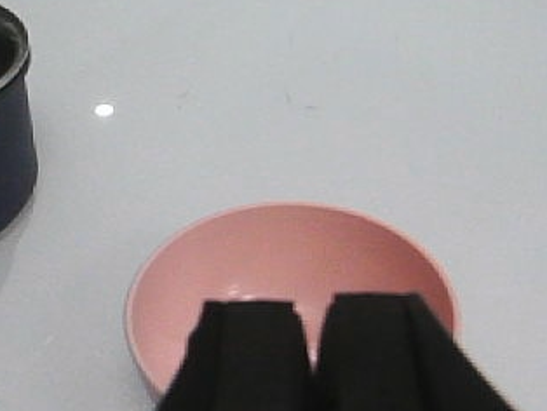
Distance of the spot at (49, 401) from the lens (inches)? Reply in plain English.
From the lens, the spot at (49, 401) is about 15.3 in away.
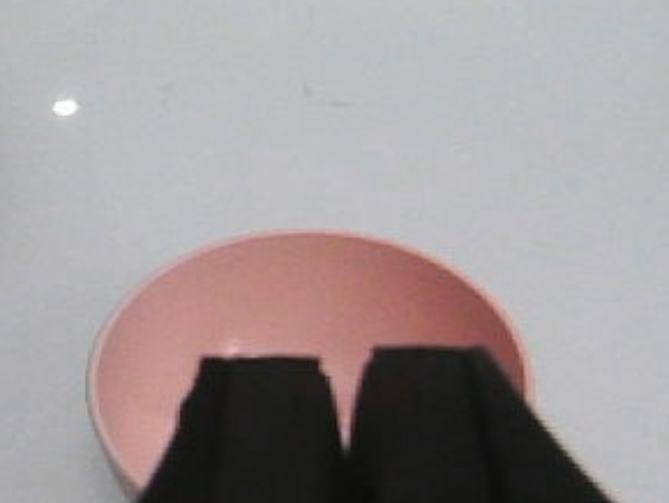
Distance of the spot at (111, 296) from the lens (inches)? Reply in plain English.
From the lens, the spot at (111, 296) is about 18.1 in away.
